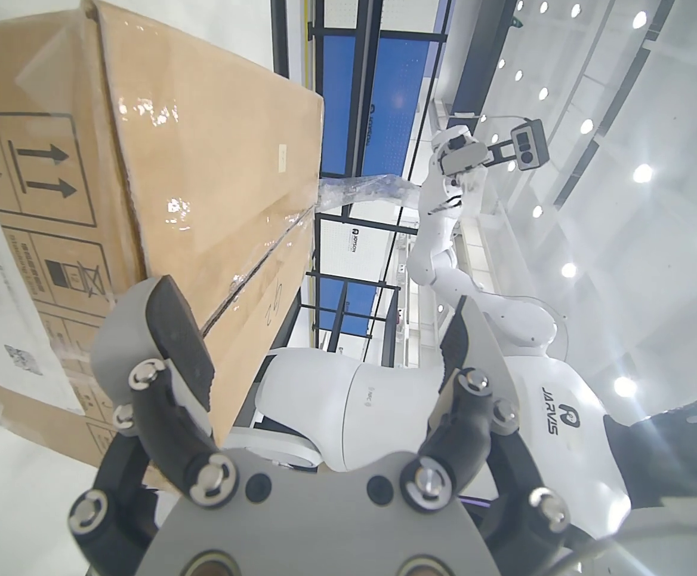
Prompt: Check whether the spot at (x=91, y=290) lies at a greater depth than the spot at (x=605, y=107). Return JSON.
Response: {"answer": false}

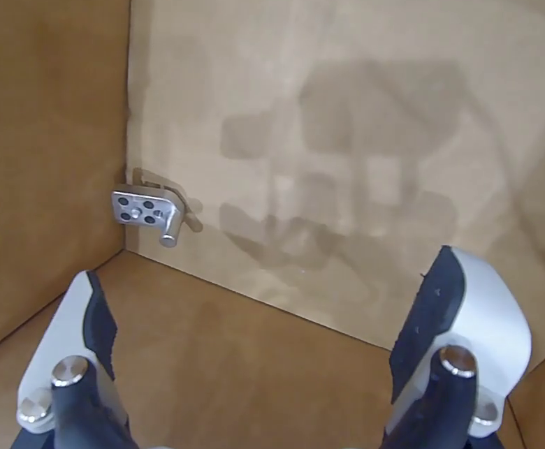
Prompt: Check whether the spot at (x=477, y=361) lies at a greater depth than the spot at (x=354, y=387). Return JSON.
Response: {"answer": false}

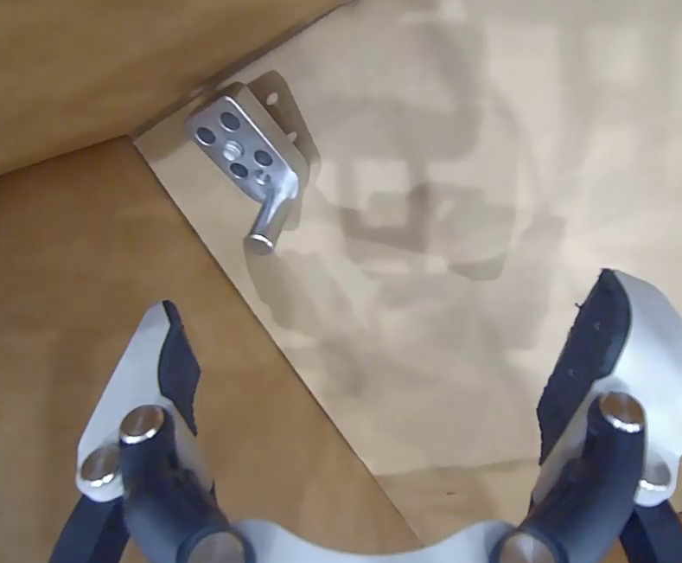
Prompt: Check whether the spot at (x=277, y=321) lies at a greater depth than the spot at (x=117, y=210). Return JSON.
Response: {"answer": true}

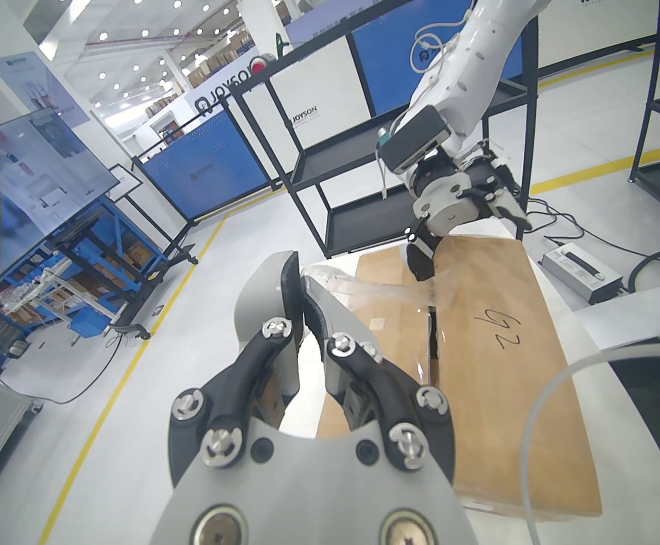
Prompt: Check whether the spot at (x=424, y=148) lies at a greater depth than the spot at (x=175, y=227). Return JSON.
Response: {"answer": false}

